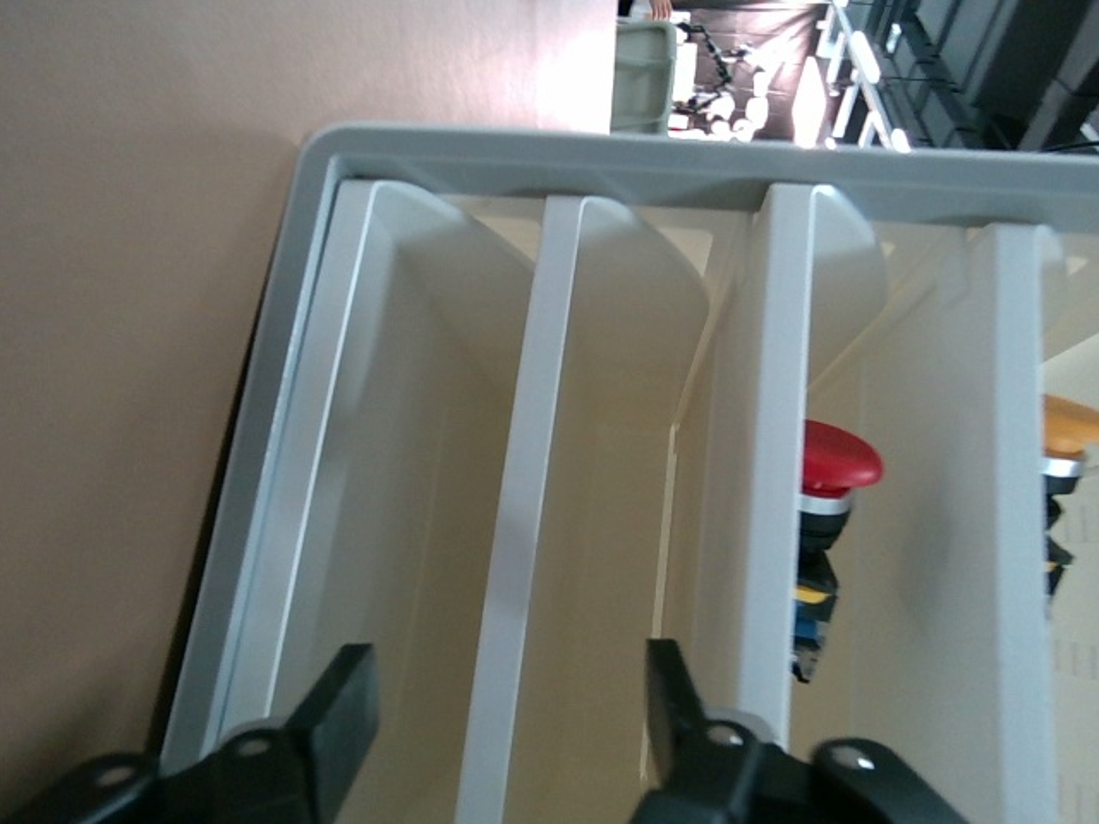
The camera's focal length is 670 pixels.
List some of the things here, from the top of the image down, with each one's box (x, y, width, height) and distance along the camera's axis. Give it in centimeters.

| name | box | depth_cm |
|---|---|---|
| gray plastic divided bin | [165, 125, 934, 699] | 19.3 |
| red push button | [802, 421, 81, 77] | 19.3 |

